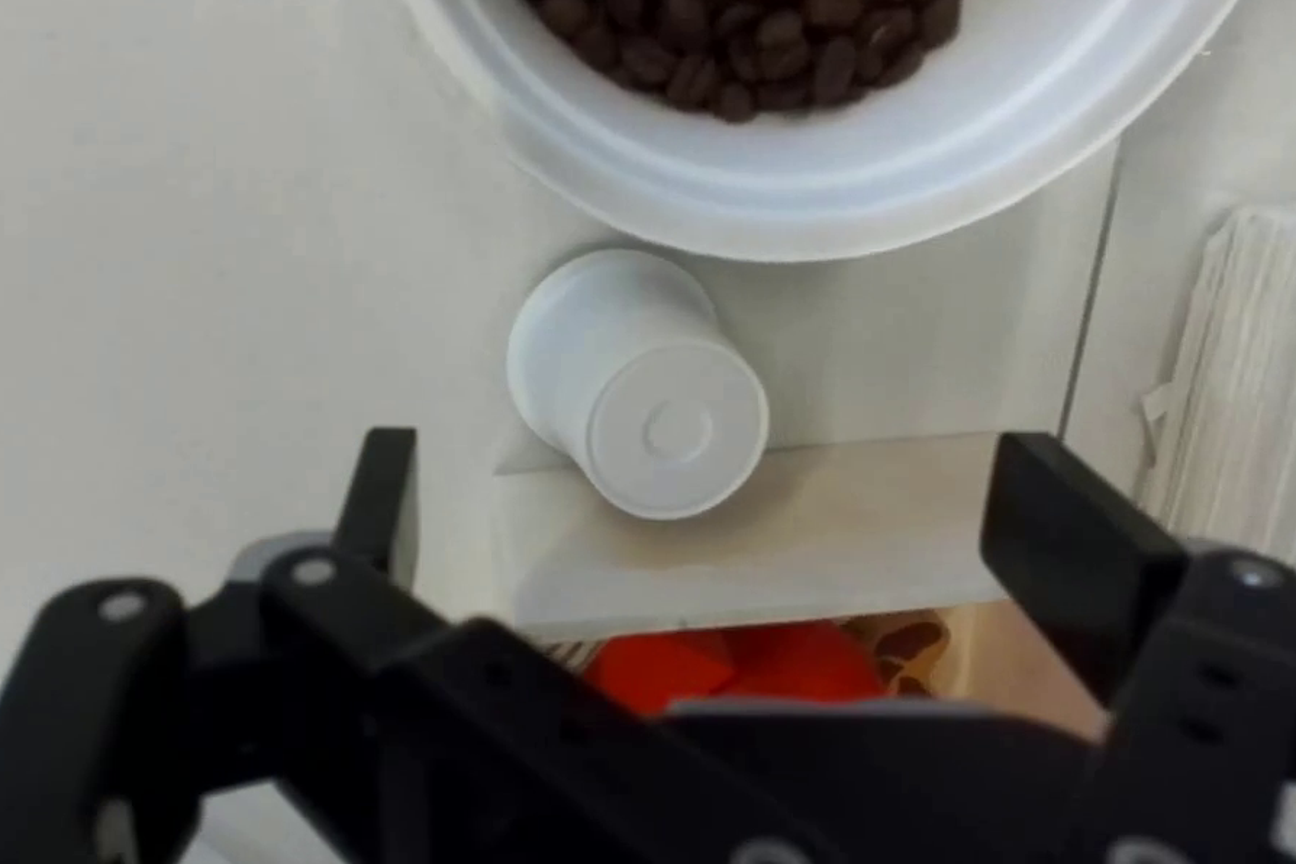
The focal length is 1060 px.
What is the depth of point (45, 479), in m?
0.242
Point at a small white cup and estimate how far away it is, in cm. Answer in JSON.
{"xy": [637, 387], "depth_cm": 19.7}
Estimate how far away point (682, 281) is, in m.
0.234
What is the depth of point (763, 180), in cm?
18.3
